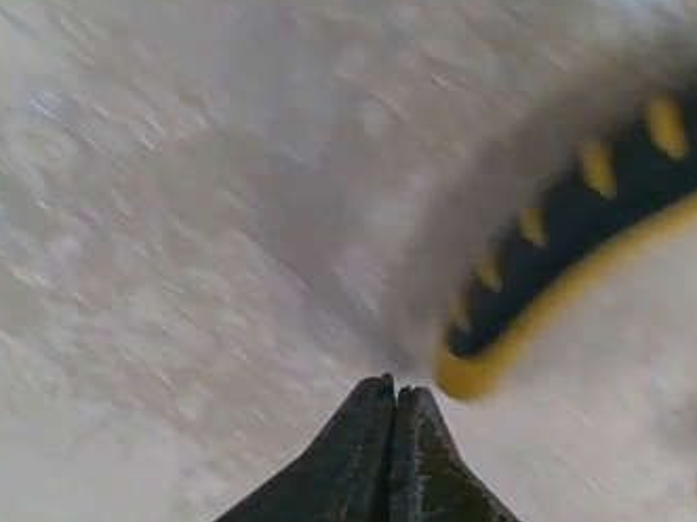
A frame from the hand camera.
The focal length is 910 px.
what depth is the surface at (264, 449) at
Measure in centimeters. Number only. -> 18.3
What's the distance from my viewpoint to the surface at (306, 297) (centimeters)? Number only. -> 14.6
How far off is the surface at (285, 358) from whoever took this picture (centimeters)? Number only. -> 15.9
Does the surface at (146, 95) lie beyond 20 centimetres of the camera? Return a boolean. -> false
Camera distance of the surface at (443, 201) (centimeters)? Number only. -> 12.4
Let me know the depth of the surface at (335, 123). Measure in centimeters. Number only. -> 11.9
